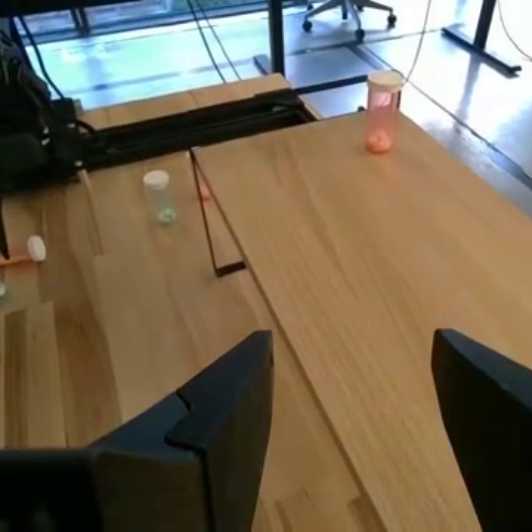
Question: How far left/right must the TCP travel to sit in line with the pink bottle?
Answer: right 42 millimeters

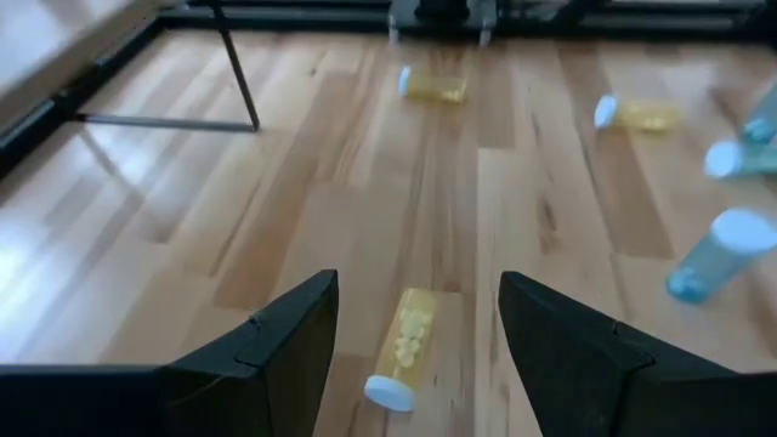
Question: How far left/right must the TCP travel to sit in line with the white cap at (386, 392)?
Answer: left 13 millimeters

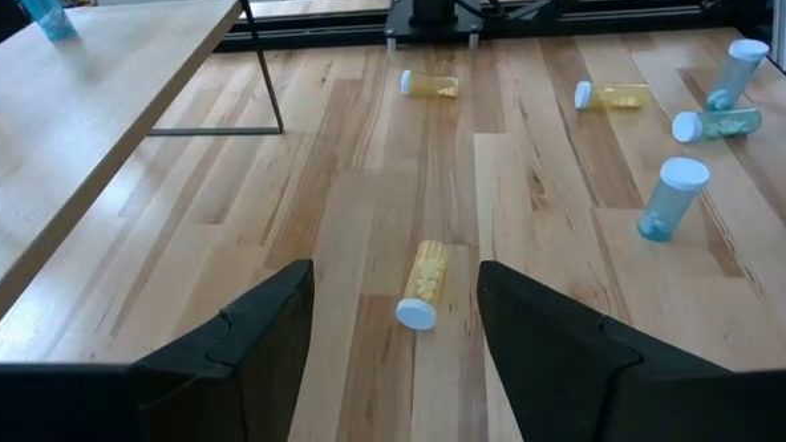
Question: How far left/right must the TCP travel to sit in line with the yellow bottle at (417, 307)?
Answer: right 23 millimeters

